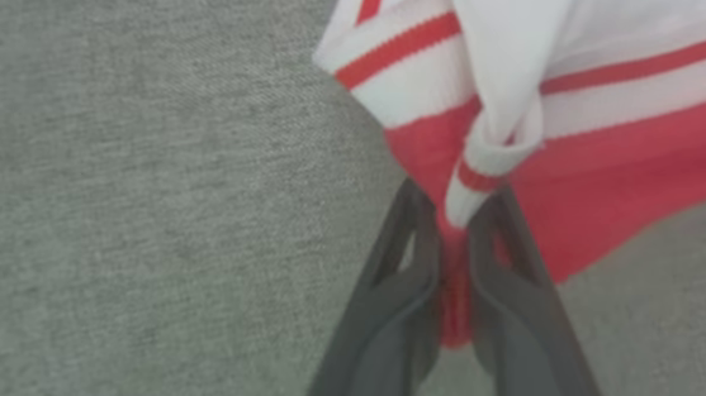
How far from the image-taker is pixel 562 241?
128 millimetres

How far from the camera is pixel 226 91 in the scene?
14.8 cm

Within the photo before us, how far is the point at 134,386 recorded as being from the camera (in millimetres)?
145

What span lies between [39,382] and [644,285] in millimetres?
132

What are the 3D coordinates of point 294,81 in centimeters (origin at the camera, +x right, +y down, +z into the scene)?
(-1.3, -2.7, 14.7)

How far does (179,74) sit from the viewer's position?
5.91 inches

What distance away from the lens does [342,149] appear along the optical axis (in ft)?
0.47

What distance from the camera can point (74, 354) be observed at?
0.15 m

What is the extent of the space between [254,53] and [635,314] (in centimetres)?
10.6

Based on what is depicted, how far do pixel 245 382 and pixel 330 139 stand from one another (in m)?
0.06

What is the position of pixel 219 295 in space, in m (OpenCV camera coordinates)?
(-0.028, 0.021, 0.144)

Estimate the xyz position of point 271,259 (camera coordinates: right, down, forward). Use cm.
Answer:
(-1.7, 1.3, 14.4)

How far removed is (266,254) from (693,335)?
0.322 ft

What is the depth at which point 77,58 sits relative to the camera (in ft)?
0.50

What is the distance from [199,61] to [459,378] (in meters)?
0.09

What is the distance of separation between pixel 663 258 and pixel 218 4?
0.12m

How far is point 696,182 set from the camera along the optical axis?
0.422 feet

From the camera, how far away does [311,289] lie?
5.60 inches
